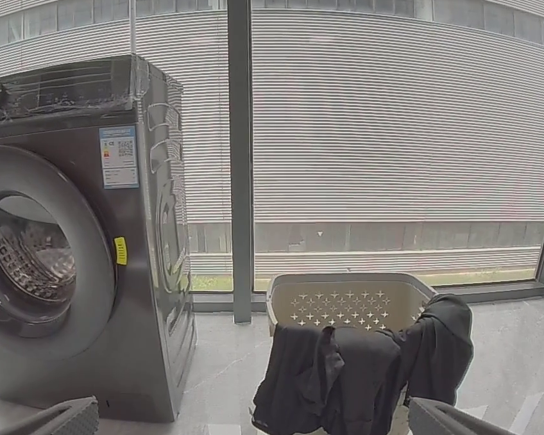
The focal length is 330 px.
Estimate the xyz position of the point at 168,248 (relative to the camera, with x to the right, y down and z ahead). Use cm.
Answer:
(-23.8, 7.1, 74.3)

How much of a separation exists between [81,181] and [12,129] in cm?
17.8

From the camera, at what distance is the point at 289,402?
1.858 feet

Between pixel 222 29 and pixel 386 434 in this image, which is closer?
pixel 386 434

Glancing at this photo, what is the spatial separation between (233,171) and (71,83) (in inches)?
24.55

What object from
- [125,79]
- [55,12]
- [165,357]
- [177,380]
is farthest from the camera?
[55,12]

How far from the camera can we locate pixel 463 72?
46.34 inches

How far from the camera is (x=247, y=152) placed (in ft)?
3.491

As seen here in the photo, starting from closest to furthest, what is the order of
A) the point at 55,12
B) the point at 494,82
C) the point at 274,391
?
the point at 274,391 < the point at 55,12 < the point at 494,82

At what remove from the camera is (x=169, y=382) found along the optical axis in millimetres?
690

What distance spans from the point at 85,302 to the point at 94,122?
34.9 cm

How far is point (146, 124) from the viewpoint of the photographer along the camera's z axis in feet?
1.896

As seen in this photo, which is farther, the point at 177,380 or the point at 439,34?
the point at 439,34

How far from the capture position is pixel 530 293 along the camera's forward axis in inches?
53.74

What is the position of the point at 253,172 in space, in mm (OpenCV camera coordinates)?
(-69, -166, 1230)

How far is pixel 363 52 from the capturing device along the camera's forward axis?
1141 millimetres

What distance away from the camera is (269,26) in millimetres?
1099

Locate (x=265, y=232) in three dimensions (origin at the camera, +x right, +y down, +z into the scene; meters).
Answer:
(-0.026, 0.060, 1.295)

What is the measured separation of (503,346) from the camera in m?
1.028

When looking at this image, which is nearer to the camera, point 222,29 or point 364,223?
point 222,29

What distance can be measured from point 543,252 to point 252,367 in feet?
4.896

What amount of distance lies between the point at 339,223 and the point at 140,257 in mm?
877

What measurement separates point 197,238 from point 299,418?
83.8 centimetres
